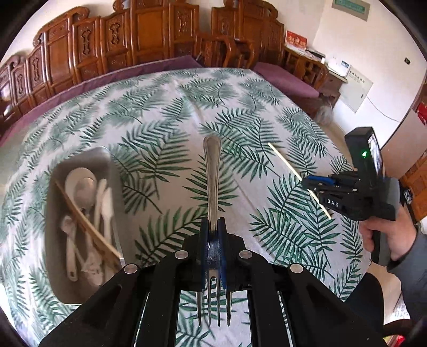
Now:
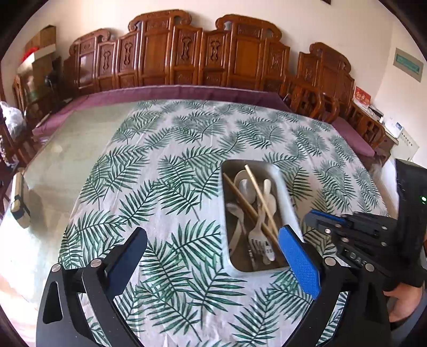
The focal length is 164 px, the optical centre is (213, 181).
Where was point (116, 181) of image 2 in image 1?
[12, 216]
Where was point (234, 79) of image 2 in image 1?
[140, 55]
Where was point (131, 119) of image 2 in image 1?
[25, 143]
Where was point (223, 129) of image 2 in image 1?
[90, 119]
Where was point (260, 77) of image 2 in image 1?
[168, 44]
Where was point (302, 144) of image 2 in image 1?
[191, 99]
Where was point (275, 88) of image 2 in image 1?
[188, 50]
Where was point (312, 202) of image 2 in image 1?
[189, 178]
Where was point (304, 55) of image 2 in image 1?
[217, 9]
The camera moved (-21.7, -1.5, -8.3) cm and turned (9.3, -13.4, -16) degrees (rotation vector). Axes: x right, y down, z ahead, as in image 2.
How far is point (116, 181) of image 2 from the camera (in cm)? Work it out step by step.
In image 1: (12, 216)
Lens distortion: too large to triangulate
Depth by eye ~ 32.1 cm
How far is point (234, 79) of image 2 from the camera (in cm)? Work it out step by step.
In image 1: (140, 55)
Lens distortion: too large to triangulate
Depth by eye ~ 108.5 cm
